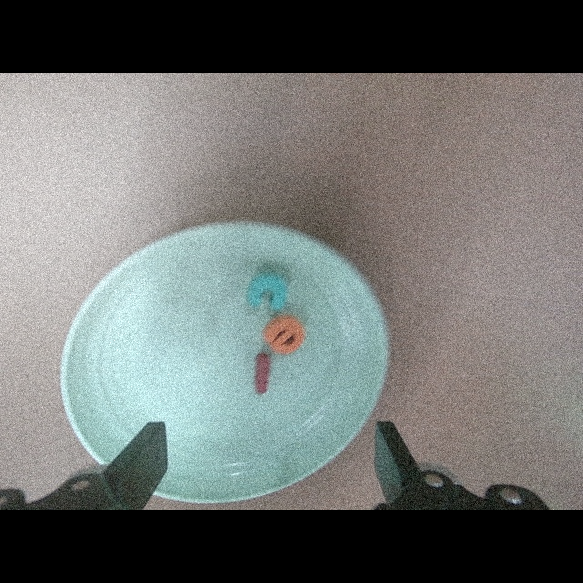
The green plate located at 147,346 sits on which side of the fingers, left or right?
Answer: left
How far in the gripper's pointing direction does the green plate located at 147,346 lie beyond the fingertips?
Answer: roughly 5.9 cm
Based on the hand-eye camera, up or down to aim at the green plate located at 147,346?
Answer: up
